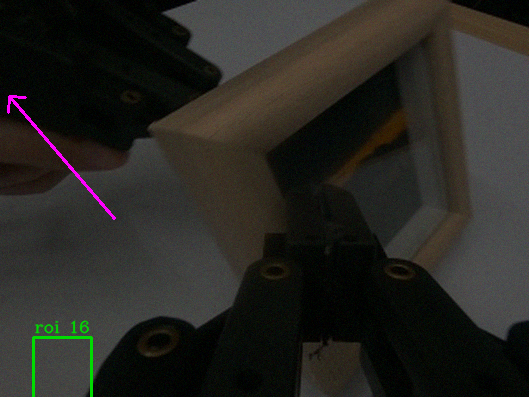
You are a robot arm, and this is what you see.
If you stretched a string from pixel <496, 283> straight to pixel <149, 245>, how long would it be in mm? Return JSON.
{"result_mm": 189}

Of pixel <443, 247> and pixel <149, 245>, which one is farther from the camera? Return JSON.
{"result": "pixel <149, 245>"}

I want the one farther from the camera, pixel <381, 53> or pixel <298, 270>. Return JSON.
{"result": "pixel <381, 53>"}

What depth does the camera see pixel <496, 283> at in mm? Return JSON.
{"result_mm": 174}

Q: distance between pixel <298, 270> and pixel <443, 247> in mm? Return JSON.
{"result_mm": 127}

